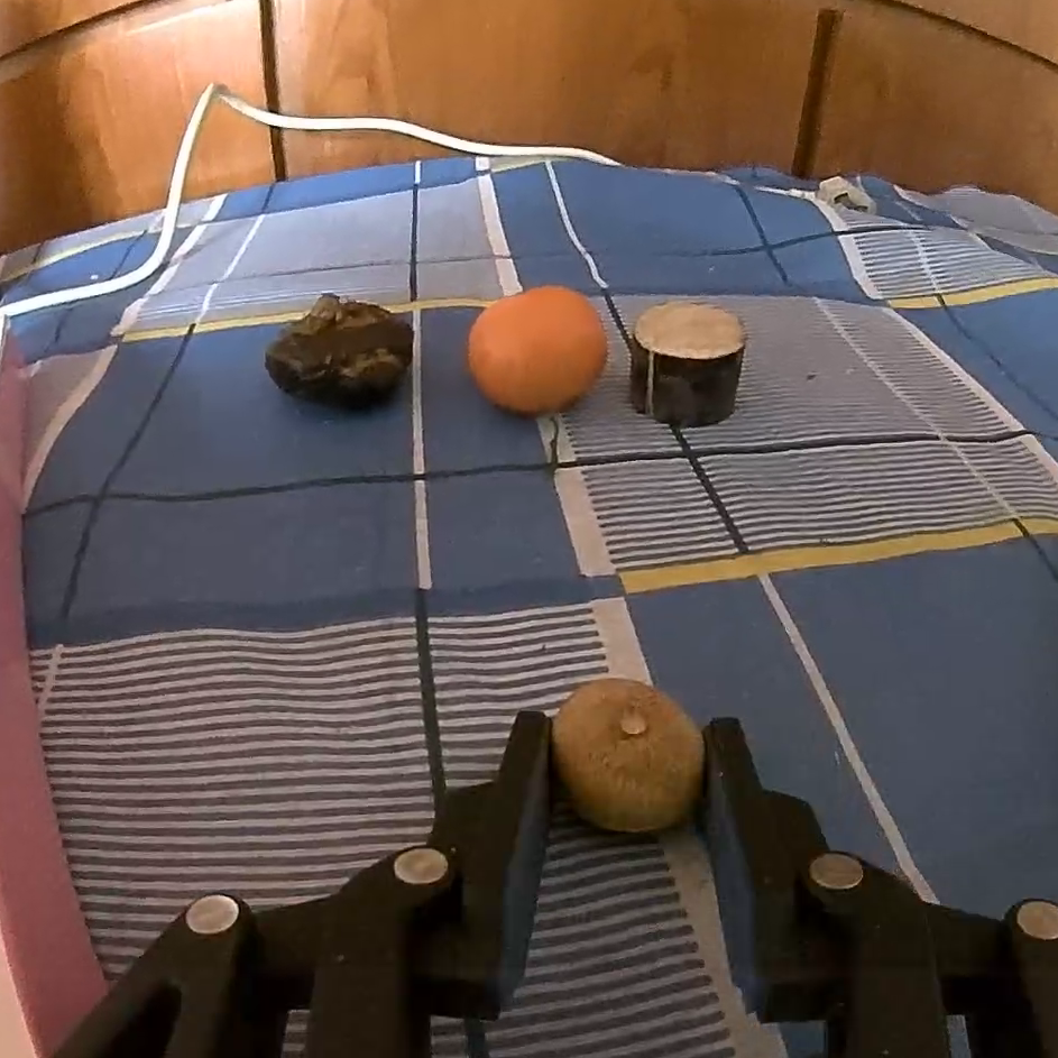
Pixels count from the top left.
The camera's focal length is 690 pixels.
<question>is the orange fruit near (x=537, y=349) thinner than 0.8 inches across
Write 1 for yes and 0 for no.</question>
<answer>0</answer>
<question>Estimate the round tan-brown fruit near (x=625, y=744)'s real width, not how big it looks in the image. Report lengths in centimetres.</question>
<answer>2.4 centimetres.</answer>
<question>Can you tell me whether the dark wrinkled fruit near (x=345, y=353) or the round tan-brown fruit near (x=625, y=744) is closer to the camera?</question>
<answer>The round tan-brown fruit.</answer>
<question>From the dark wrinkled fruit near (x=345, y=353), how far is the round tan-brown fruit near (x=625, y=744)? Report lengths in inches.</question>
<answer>5.7 inches.</answer>
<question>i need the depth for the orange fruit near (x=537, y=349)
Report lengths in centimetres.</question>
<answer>18.1 centimetres.</answer>
